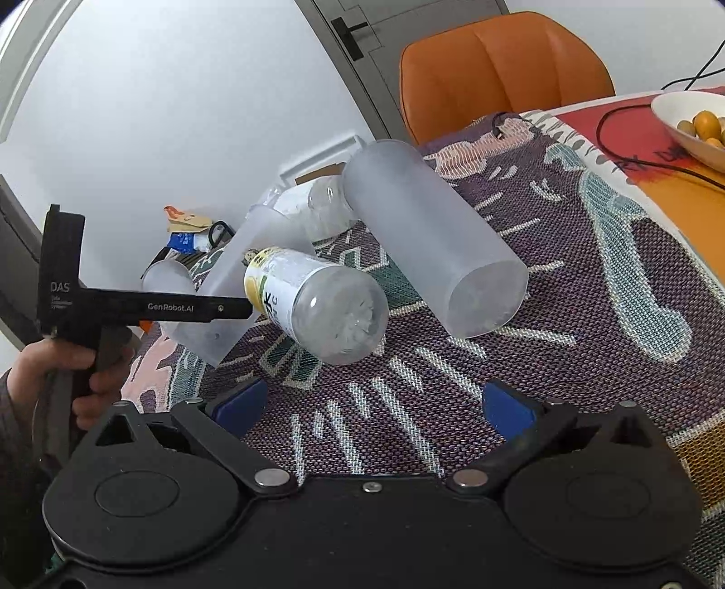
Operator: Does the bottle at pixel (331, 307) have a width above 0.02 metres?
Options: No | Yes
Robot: Yes
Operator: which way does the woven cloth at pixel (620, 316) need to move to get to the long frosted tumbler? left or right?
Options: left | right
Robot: left
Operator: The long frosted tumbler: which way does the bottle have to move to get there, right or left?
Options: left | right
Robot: right
